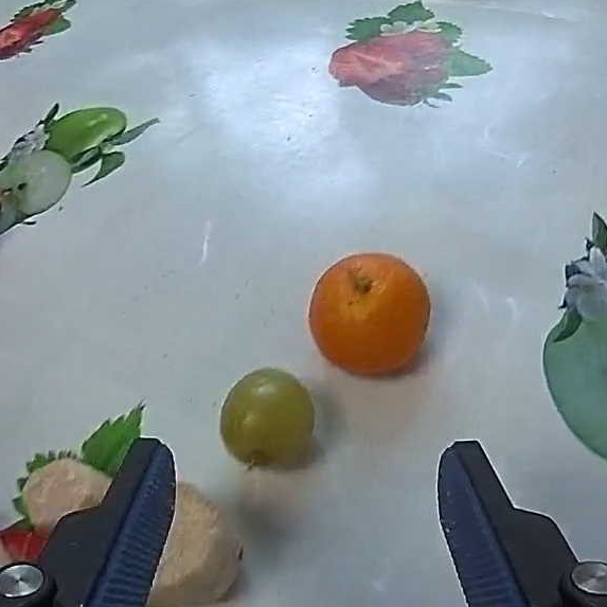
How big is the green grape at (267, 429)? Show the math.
Physical size ≈ 2.8 cm
Edge pixels: (267, 368), (267, 469)
Size in the image = 469 - 368 = 101 px
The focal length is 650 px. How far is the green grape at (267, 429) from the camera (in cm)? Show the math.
Depth = focal length × physical size / size in the image = 650 × 2.8 / 101 = 18.0 cm
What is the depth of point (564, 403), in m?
0.179
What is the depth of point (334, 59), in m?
0.302
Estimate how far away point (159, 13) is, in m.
0.369
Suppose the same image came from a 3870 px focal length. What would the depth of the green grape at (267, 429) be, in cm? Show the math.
Depth = focal length × physical size / size in the image = 3870 × 2.8 / 101 = 107.3 cm
